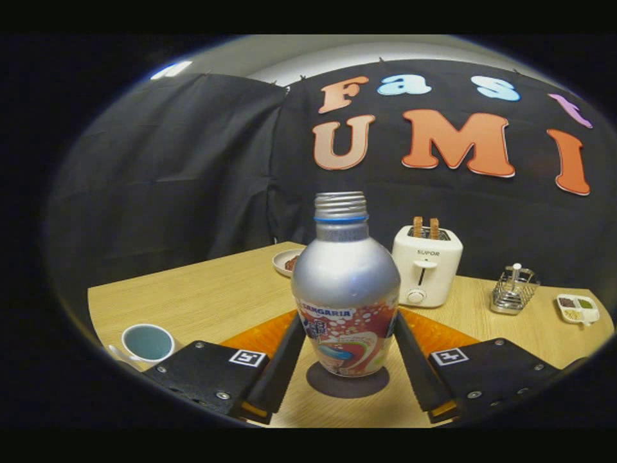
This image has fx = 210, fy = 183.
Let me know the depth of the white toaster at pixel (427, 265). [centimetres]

31.3 cm or so.

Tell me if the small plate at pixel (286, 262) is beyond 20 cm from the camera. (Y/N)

Y

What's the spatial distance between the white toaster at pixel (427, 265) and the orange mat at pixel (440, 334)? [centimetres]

It's about 25.8 cm.

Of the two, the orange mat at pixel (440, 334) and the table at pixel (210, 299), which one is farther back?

I'd go with the table.

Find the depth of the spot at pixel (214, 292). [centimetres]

Approximately 39.8 cm.

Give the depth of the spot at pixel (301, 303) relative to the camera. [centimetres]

Estimated at 11.3 cm.

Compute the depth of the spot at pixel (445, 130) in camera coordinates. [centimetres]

Close to 50.4 cm.

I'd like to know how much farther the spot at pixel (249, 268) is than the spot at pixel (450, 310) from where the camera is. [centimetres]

My estimate is 22.2 cm.

